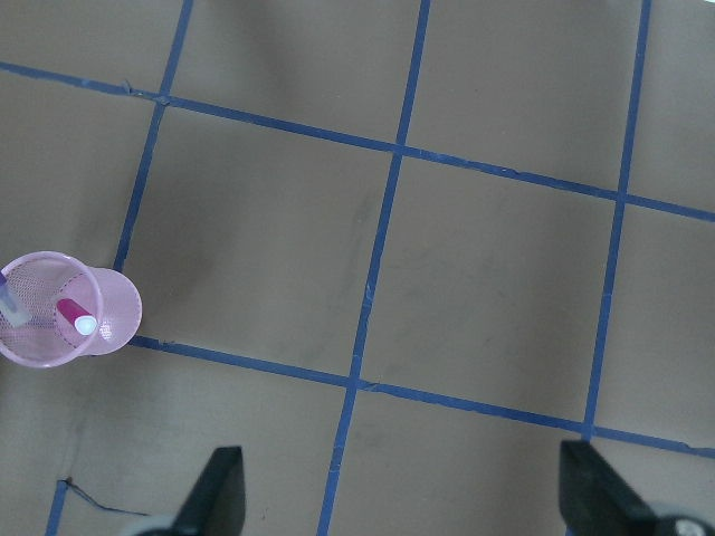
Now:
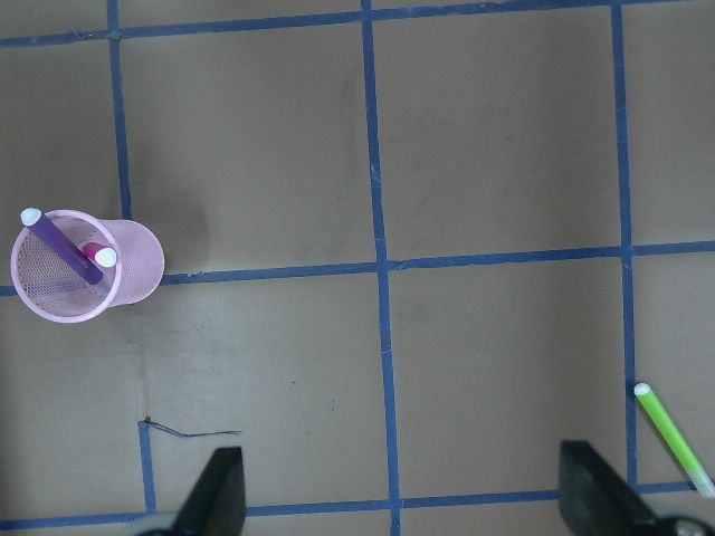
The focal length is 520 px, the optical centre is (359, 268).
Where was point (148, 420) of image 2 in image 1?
[69, 481]
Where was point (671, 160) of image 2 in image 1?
[644, 353]
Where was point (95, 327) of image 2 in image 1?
[48, 371]
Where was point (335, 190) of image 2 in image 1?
[327, 298]
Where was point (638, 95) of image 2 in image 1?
[625, 286]
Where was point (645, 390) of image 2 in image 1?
out of view
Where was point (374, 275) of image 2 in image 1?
[343, 390]
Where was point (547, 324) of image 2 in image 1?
[498, 483]
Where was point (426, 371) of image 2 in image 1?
[368, 501]
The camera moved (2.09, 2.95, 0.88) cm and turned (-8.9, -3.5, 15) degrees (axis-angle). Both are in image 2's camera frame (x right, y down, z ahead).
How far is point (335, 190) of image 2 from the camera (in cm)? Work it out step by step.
Match in image 1: (327, 298)
Lens distortion: small
With the camera's turn undone = (327, 298) rotated by (8.9, 3.5, -15) degrees = (357, 221)
Parallax in y = 221 − 190 = 31 px
Pixels from centre = 221 − 268 = -47 px
Depth = (focal length × move down − pixels from centre × move ahead) ÷ parallax = (520 × 2.95 − (-47) × 0.88) ÷ 31 = (1534 − (-41.36)) ÷ 31 = 1575.36 ÷ 31 = 50.8 cm
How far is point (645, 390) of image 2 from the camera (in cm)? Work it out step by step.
Match in image 1: out of view, so can't triangulate
Depth ≈ 50.3 cm
